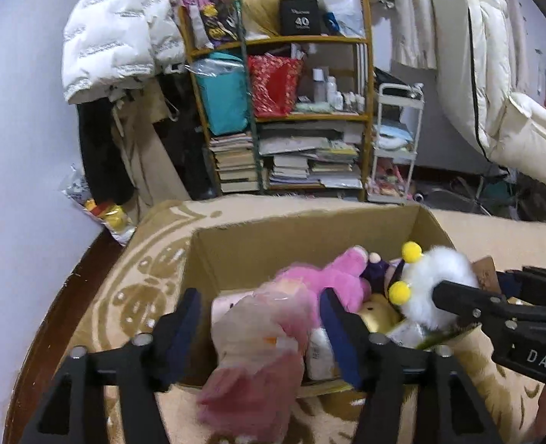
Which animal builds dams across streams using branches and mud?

Beavers build dams from branches and mud.

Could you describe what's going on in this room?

Black robotic grippers are working around a cardboard box of soft toys, with a blurry pink item near the front one. The box sits on a beige patterned cloth. Behind it are a cluttered shelf unit, a small white trolley and hanging coats.

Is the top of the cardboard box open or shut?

Open

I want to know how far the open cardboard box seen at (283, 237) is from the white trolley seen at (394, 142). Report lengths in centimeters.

about 86.6 centimetres

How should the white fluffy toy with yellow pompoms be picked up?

Gently, by its soft body

